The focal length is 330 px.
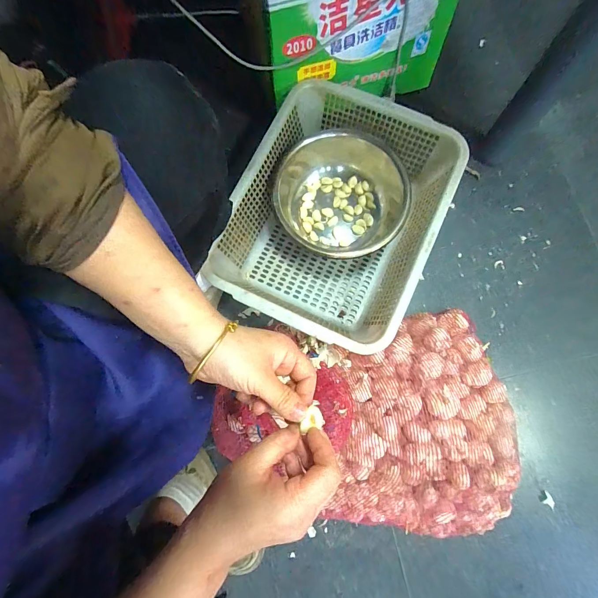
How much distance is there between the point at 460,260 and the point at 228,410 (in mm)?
580

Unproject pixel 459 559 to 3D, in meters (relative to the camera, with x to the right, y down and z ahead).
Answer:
(0.301, 0.489, 0.614)

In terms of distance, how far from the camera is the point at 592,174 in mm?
753

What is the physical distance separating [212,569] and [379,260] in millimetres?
612

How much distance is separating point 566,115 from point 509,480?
2.641 ft

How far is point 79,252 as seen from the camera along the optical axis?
9.99 inches

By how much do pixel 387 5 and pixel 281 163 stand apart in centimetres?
32.9

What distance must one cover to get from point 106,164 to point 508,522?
845 millimetres

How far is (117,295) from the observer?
0.894 ft

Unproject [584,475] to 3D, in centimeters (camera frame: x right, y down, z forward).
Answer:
(55.9, 34.7, 64.3)

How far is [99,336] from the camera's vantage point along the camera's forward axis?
362mm

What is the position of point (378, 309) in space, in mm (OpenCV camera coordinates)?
(157, 20, 646)

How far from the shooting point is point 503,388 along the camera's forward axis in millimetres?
591

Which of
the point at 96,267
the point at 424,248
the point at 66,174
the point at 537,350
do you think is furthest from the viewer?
the point at 537,350

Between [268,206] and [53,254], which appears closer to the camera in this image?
[53,254]

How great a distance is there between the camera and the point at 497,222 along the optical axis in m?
0.738

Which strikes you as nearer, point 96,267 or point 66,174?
point 66,174

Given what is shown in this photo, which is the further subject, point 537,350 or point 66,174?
point 537,350

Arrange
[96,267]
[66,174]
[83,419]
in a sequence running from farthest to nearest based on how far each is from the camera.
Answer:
[83,419]
[96,267]
[66,174]

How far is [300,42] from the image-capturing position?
60.8 cm

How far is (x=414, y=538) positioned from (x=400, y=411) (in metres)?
0.256

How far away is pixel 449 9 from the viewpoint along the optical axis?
2.082 ft

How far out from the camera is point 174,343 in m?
0.285
